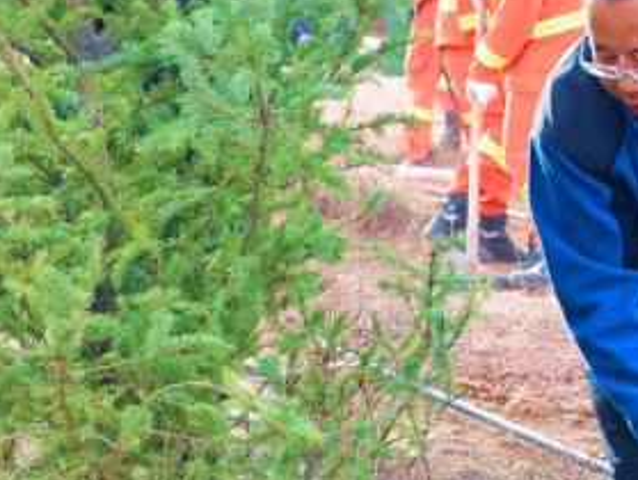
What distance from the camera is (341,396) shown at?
2873 millimetres

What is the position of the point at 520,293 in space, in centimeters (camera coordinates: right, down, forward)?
(94, 25, 807)

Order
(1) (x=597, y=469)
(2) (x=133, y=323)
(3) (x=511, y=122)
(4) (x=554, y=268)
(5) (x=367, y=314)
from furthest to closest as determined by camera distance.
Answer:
(3) (x=511, y=122) > (5) (x=367, y=314) > (1) (x=597, y=469) > (4) (x=554, y=268) > (2) (x=133, y=323)

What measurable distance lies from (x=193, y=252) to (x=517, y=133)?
19.7 feet

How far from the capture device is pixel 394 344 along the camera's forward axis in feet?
10.3

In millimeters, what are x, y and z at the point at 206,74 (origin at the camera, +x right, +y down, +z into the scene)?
(-170, -251, 2601)

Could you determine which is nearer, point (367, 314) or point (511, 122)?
point (367, 314)

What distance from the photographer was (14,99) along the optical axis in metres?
2.59

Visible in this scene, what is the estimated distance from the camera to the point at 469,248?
314 inches

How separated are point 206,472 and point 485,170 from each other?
641 centimetres

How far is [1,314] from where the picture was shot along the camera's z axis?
2.65m

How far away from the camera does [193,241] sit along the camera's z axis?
2809 mm

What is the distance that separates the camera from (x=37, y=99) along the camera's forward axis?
102 inches

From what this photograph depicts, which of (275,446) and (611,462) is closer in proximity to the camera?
(275,446)

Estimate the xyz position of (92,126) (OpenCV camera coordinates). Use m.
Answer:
(-0.36, -0.18, 2.77)

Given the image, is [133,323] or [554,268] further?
[554,268]

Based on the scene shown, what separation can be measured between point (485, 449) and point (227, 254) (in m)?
2.86

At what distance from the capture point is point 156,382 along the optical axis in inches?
105

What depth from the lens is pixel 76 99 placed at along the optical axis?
2.72 metres

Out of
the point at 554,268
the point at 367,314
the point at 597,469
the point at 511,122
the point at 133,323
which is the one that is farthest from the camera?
the point at 511,122

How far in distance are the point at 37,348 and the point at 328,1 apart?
765 millimetres

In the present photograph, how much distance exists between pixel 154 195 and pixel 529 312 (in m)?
5.04

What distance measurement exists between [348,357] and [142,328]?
1.83 feet
